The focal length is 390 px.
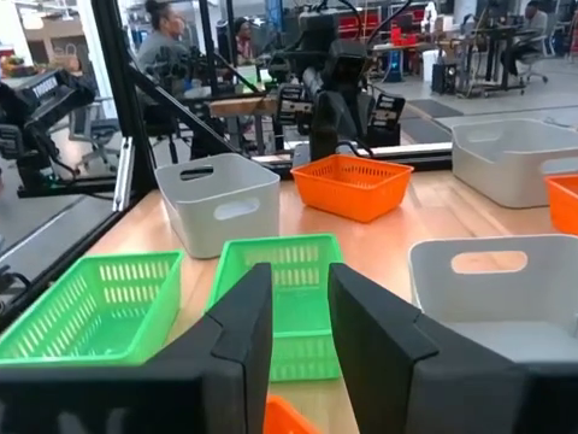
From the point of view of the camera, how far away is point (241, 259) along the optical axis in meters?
0.41

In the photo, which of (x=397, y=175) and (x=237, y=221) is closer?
(x=237, y=221)

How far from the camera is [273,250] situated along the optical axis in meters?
0.40

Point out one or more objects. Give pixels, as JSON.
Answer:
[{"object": "basket", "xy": [353, 182]}]

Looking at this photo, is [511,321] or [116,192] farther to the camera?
[116,192]

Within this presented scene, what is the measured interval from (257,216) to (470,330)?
0.26 metres

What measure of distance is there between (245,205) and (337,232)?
0.13 metres

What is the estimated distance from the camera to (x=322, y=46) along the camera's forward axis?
22.95 inches

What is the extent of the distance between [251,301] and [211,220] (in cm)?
40.1

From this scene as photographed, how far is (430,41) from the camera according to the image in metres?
4.54

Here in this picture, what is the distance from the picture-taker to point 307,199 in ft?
2.02

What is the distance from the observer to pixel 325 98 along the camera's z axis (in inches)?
21.03

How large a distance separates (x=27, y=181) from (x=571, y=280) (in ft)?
2.97

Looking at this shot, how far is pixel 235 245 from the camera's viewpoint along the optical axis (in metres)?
0.40

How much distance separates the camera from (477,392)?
4.8 centimetres

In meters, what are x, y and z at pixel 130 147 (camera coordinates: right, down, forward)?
(-0.301, -0.131, 0.722)

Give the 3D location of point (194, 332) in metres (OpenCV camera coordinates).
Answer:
(-0.016, 0.019, 0.065)

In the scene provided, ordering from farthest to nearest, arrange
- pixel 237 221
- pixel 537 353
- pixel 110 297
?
pixel 237 221 → pixel 110 297 → pixel 537 353
